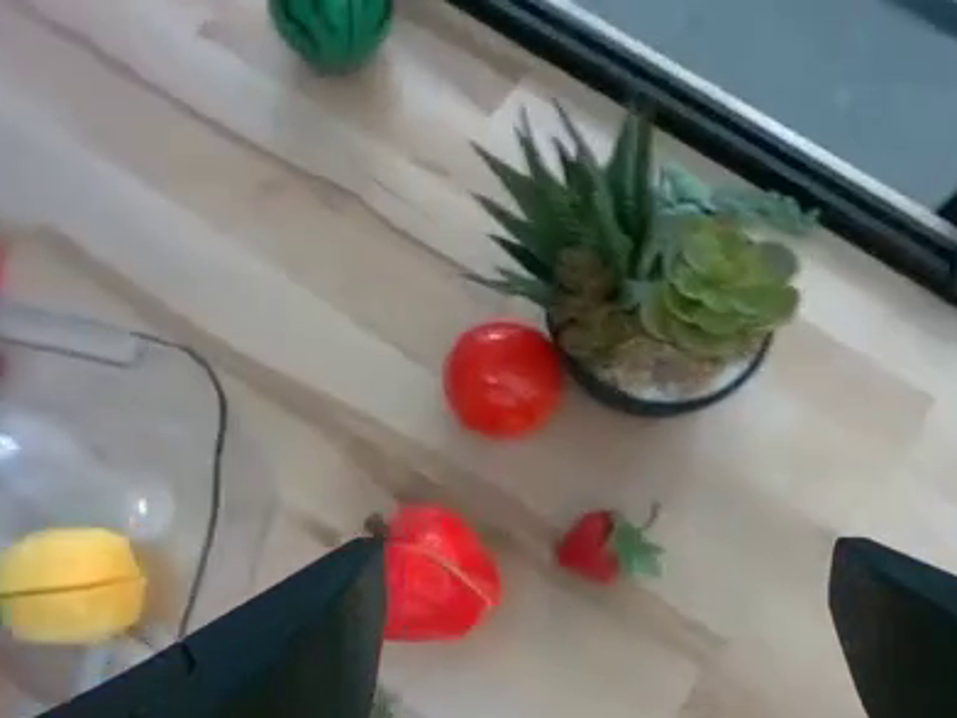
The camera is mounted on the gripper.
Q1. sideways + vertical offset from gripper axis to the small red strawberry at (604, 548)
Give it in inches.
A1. The sideways and vertical offset from the gripper's axis to the small red strawberry at (604, 548) is 0.4 in to the right and 4.5 in down.

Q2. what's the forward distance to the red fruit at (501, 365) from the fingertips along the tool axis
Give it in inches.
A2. 9.7 in from the fingertips.

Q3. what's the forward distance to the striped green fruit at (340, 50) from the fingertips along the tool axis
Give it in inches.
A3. 13.6 in from the fingertips.

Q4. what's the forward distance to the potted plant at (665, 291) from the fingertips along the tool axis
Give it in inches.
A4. 9.3 in from the fingertips.

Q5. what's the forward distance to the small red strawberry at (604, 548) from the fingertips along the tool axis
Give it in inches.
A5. 8.6 in from the fingertips.

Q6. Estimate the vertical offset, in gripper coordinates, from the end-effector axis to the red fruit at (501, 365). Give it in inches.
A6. The up/down offset of the red fruit at (501, 365) from the tool axis, in the tool frame, is 1.5 in down.

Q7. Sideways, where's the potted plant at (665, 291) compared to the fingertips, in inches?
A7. Roughly 1.4 in to the right for the potted plant at (665, 291).

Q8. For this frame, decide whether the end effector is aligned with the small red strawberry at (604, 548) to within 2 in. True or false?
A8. false

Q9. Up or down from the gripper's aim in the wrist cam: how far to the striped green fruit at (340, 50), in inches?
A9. 3.9 in up relative to the gripper axis.

